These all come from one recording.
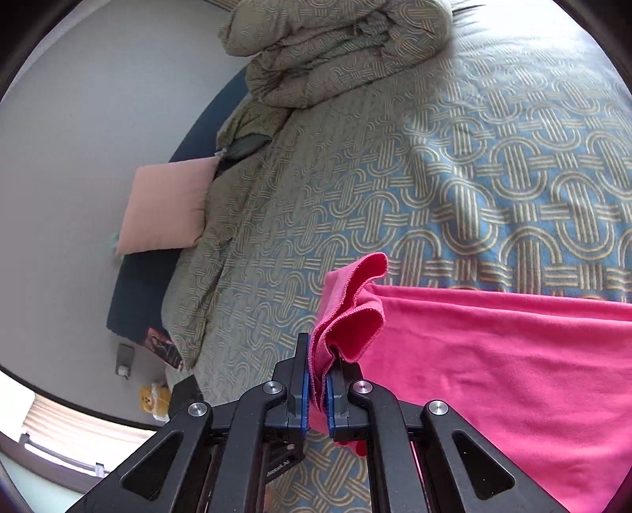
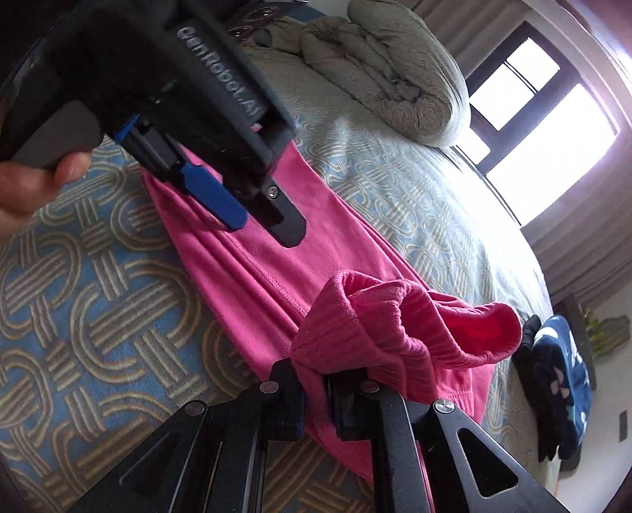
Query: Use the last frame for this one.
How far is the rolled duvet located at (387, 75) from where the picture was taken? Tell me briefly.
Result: About 52.4 centimeters from the camera.
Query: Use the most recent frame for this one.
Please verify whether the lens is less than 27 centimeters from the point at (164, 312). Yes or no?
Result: yes
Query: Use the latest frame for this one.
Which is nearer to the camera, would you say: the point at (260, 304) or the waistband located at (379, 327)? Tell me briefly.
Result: The waistband located at (379, 327) sits closer.
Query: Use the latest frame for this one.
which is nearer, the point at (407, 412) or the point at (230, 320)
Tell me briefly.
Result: The closer one is the point at (407, 412).
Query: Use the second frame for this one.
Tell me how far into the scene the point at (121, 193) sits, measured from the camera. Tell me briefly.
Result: Looks like 13.7 centimeters.
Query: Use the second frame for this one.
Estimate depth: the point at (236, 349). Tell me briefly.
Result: The camera is 12.9 centimeters from the point at (236, 349).
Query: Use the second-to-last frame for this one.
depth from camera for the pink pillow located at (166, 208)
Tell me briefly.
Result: About 73.9 centimeters from the camera.
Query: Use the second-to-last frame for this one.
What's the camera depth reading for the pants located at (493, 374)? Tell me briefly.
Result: The depth is 14.2 centimeters.
